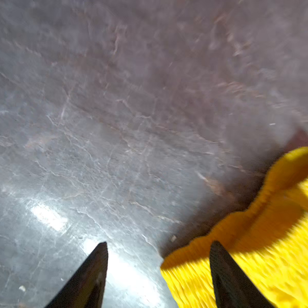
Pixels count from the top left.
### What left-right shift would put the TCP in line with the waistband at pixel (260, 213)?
9.7 cm right.

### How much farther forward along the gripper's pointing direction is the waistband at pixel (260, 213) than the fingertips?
~5.8 cm.

